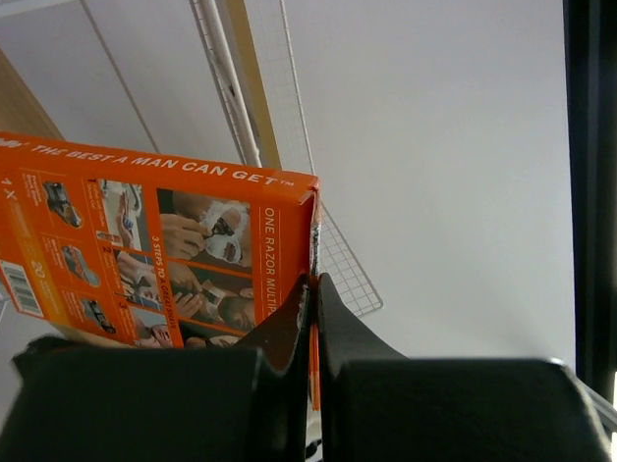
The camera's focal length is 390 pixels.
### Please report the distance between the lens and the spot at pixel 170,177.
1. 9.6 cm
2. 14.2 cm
2. 14.2 cm

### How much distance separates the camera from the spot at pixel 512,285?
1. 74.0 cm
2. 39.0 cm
1. 74.0 cm

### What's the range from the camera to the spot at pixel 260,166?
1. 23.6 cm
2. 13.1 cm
1. 23.6 cm

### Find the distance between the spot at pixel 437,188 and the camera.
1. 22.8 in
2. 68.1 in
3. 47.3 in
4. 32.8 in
1. 22.8 in

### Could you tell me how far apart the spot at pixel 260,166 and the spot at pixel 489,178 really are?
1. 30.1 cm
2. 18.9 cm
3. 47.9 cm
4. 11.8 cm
3. 47.9 cm

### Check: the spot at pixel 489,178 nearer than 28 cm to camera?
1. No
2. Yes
1. No

